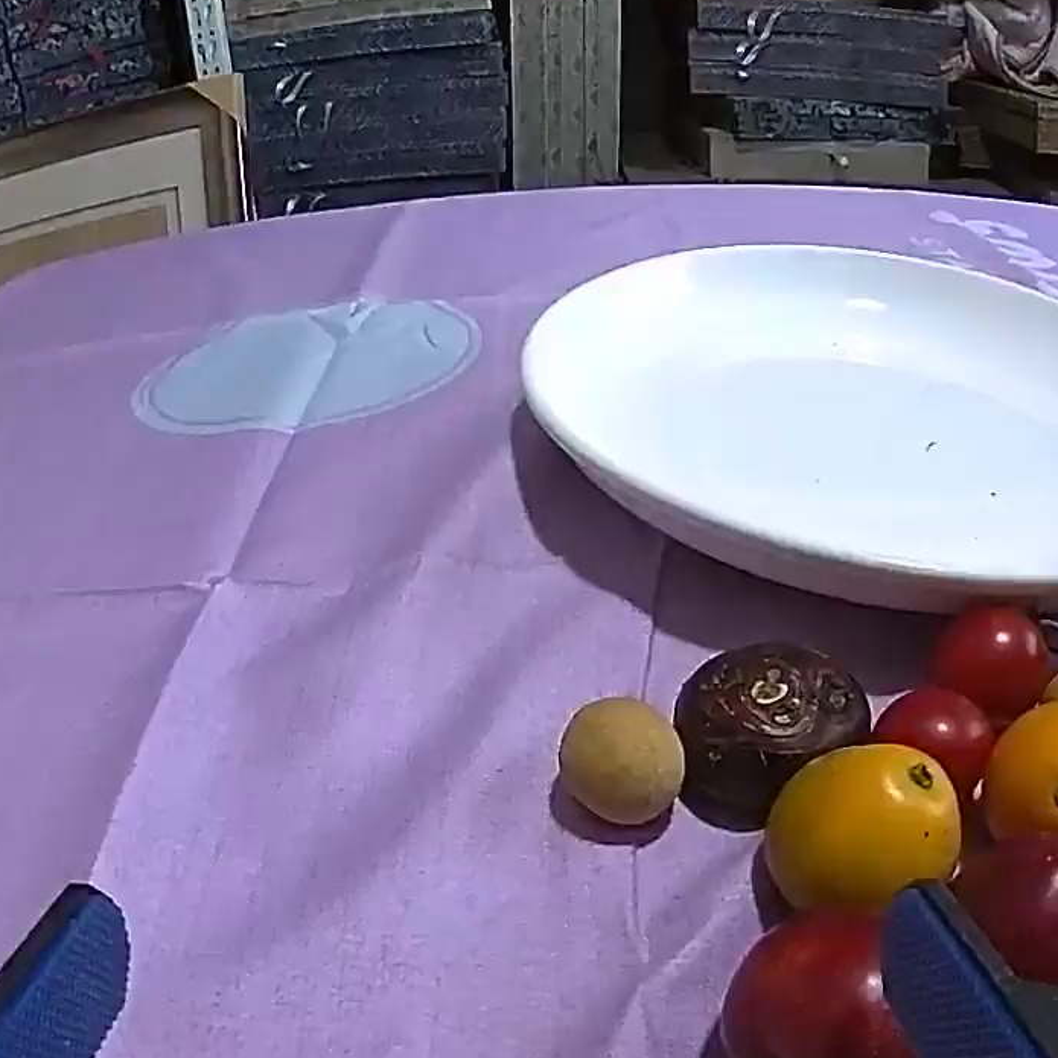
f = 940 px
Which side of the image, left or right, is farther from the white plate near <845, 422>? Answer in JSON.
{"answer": "left"}

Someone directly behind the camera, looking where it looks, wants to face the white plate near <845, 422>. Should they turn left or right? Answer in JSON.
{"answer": "right"}

